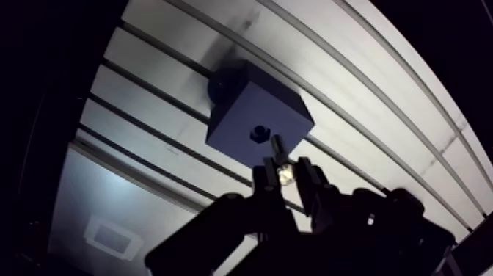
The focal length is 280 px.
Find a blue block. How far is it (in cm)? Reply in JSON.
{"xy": [242, 110], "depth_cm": 24.7}
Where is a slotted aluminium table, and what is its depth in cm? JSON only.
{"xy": [381, 80], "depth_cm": 30.1}
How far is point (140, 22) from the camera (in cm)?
26.9
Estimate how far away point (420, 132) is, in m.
0.343
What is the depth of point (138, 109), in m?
0.323
